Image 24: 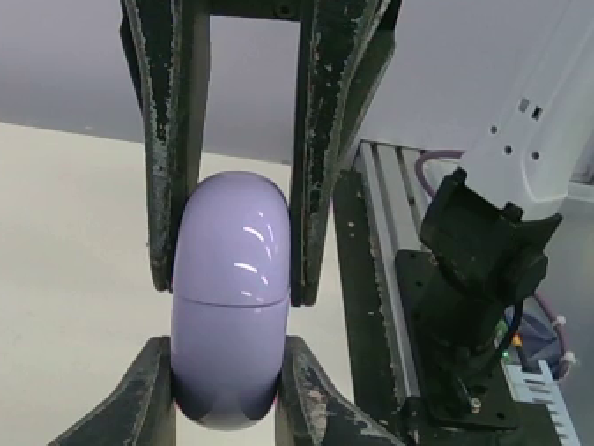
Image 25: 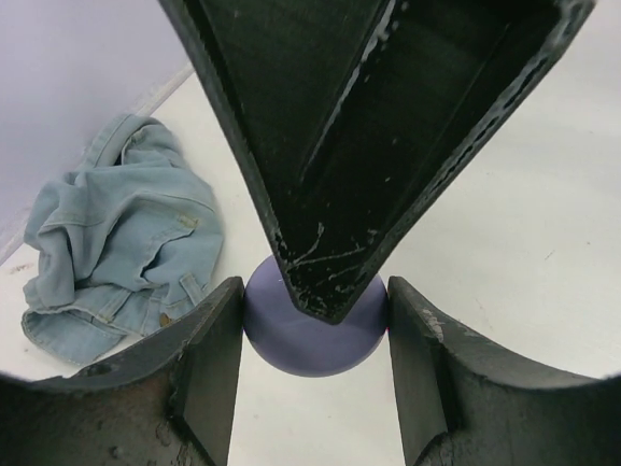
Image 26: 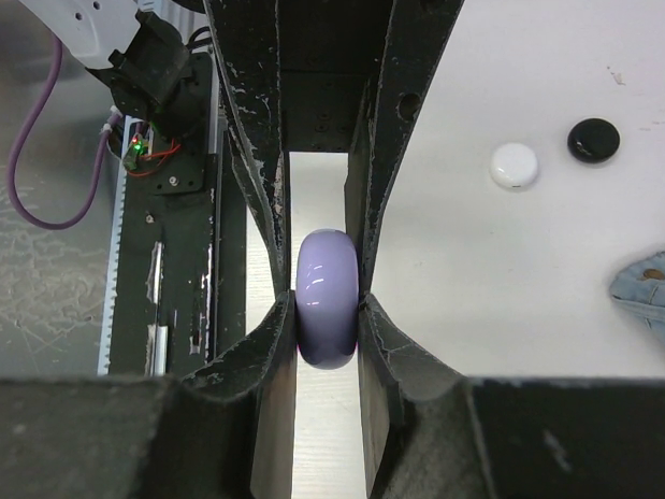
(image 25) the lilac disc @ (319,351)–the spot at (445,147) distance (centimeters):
8.1
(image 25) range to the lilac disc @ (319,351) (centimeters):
13.4
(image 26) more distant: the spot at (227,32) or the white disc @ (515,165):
white disc @ (515,165)
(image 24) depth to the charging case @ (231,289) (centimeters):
11.3
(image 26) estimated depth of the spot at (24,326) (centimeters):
48.5
